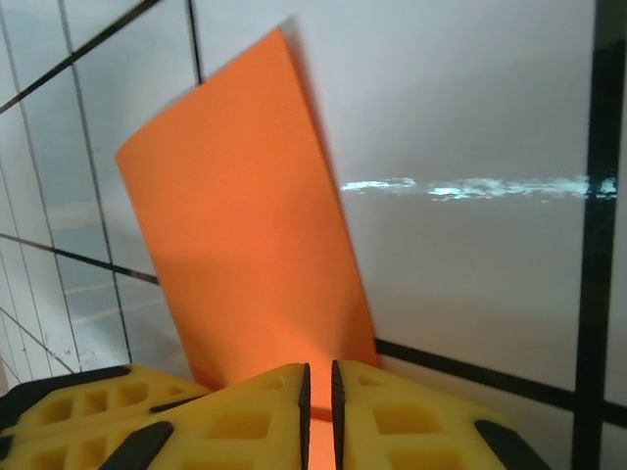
teleop check: sideways distance from claw to the paper at 245,225?
A: right 0.9 inches B: left 0.9 inches
=> B
Quick one: depth of the paper at 245,225?
A: 4.5 inches B: 3.0 inches
=> A
Find how much the paper at 245,225 is above or below the end effector axis, per the wrist camera.
A: up 1.0 inches B: down 1.0 inches
=> A
